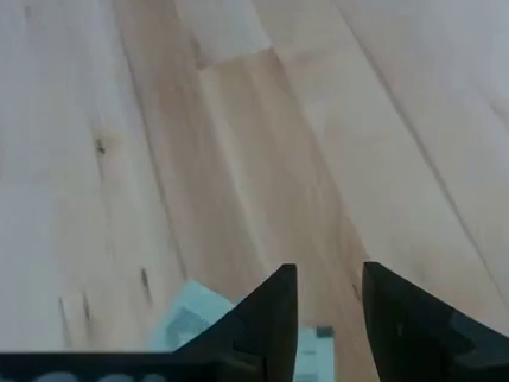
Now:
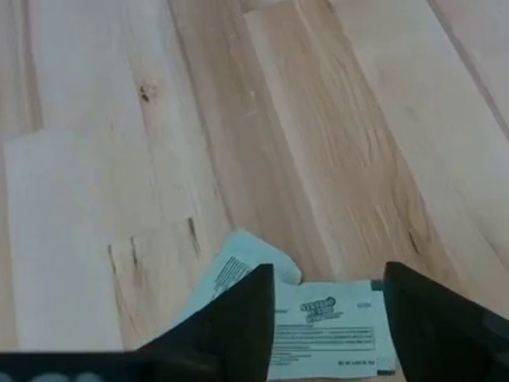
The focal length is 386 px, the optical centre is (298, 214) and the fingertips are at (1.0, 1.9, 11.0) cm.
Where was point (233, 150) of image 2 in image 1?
[186, 202]
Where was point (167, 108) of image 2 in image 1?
[123, 161]
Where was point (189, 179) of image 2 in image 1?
[143, 231]
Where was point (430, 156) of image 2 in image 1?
[370, 205]
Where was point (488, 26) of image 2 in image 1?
[422, 84]
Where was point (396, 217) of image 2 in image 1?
[339, 265]
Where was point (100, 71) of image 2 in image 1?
[57, 124]
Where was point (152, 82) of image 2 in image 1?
[109, 135]
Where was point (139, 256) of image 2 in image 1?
[91, 309]
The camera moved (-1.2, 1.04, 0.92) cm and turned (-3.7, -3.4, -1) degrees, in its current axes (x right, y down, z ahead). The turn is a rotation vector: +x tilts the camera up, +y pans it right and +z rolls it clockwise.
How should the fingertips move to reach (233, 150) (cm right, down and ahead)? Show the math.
Same point in image 1: (186, 202)
Lens distortion: small
Without the rotation = (186, 202) rotated by (3.7, 3.4, 1) degrees = (210, 176)
Disparity in y = 176 - 150 = 26 px
Pixels from centre = 176 - 214 = -38 px
Depth = (focal length * move down - pixels from centre * move ahead) / disparity = (386 * 1.04 - (-38) * 0.92) / 26 = (401.44 - (-34.96)) / 26 = 436.4 / 26 = 16.8 cm
Right of the camera = (x - centre x) * depth / focal length = (233 - 298) * 16.8 / 386 = -2.8 cm
Down from the camera = (y - centre y) * depth / focal length = (150 - 214) * 16.8 / 386 = -2.8 cm
Offset = (right, down, depth) - fingertips = (-2.8, -2.8, 16.8) - (1.0, 1.9, 11.0) = (-3.8, -4.7, 5.8) cm
Between the fingers? no
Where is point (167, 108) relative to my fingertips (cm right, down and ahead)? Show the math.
Same point in image 1: (123, 161)
Lens distortion: small
Without the rotation = (123, 161) rotated by (3.7, 3.4, 1) degrees = (149, 134)
Disparity in y = 134 - 108 = 26 px
Pixels from centre = 134 - 214 = -80 px
Depth = (focal length * move down - pixels from centre * move ahead) / disparity = (386 * 1.04 - (-80) * 0.92) / 26 = (401.44 - (-73.6)) / 26 = 475.04 / 26 = 18.3 cm
Right of the camera = (x - centre x) * depth / focal length = (167 - 298) * 18.3 / 386 = -6.2 cm
Down from the camera = (y - centre y) * depth / focal length = (108 - 214) * 18.3 / 386 = -5.0 cm
Offset = (right, down, depth) - fingertips = (-6.2, -5.0, 18.3) - (1.0, 1.9, 11.0) = (-7.2, -6.9, 7.3) cm
Between the fingers? no
